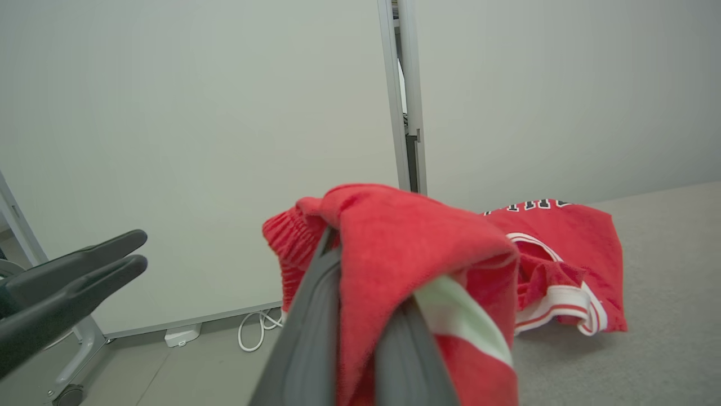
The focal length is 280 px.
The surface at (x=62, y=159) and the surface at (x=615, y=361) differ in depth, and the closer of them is the surface at (x=615, y=361).
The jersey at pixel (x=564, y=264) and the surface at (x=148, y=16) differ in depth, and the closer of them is the jersey at pixel (x=564, y=264).
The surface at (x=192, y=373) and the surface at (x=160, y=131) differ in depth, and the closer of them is the surface at (x=160, y=131).
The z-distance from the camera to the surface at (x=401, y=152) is seven hundred nine millimetres.
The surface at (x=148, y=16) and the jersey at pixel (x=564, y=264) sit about eight hundred seven millimetres from each other.
